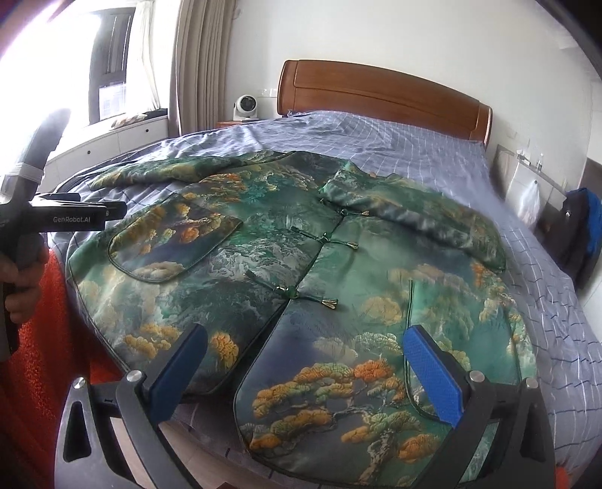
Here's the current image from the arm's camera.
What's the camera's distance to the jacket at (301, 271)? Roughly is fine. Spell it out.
nine inches
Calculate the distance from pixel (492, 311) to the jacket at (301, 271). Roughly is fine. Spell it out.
nine inches
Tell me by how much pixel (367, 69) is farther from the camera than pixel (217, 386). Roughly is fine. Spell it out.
fifty-two inches
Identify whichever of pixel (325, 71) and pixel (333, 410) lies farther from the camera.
pixel (325, 71)
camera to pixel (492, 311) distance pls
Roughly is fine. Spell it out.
eight inches
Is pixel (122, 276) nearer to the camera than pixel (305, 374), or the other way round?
pixel (305, 374)
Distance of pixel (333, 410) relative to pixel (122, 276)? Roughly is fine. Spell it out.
ten inches
